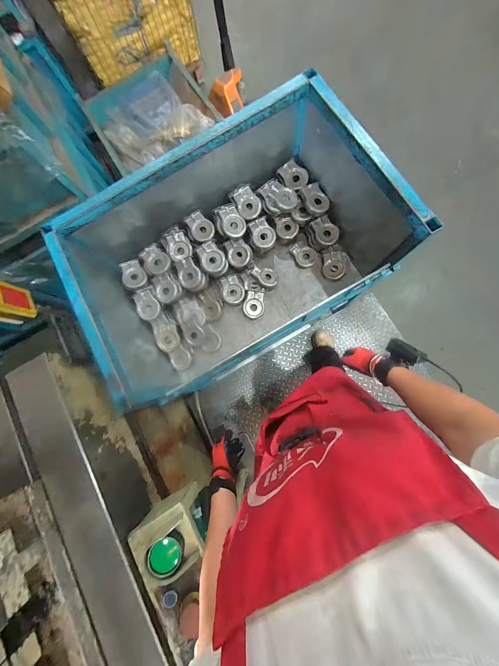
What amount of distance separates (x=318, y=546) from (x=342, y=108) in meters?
0.958

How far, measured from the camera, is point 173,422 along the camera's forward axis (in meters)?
0.977

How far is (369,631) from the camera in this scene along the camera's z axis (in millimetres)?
133

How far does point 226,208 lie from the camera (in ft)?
2.925

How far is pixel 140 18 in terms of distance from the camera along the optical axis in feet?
4.558

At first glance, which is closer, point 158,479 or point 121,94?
point 158,479

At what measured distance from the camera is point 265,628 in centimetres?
15.7

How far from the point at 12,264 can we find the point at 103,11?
1.545 metres

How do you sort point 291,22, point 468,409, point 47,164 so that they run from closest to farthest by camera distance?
point 468,409, point 47,164, point 291,22

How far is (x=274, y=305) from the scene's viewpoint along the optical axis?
988mm

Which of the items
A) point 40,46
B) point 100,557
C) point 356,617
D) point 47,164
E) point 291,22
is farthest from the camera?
point 291,22

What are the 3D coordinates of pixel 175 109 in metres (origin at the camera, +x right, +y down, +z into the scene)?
(-0.484, -1.453, 1.475)

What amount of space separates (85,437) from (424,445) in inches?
27.47

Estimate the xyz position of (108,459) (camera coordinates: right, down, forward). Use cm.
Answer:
(-36.5, 32.8, 58.8)

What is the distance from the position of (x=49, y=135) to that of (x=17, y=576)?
152.1 cm

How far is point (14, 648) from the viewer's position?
16.20 inches

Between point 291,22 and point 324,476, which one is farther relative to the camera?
point 291,22

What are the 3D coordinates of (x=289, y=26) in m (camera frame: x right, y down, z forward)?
(0.287, -2.199, 1.627)

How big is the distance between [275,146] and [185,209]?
0.416 meters

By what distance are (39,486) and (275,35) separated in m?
2.874

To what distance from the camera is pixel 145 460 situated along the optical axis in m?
0.702

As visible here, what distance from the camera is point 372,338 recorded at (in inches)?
49.17
